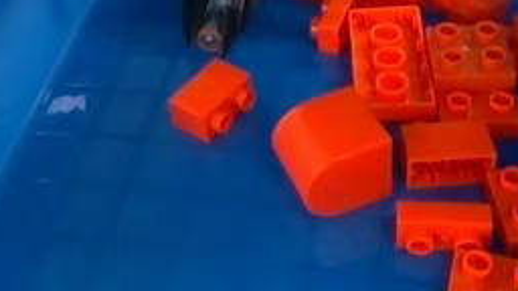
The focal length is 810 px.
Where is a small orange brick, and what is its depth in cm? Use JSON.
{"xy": [213, 102], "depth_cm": 31.0}
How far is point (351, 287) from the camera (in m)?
0.255
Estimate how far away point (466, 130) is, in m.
0.276
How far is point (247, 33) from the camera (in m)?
0.355
